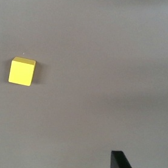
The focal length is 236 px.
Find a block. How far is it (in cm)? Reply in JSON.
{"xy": [21, 72], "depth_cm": 51.6}
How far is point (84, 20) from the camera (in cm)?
54.0
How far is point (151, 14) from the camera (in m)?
0.538
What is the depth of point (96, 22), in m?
0.541
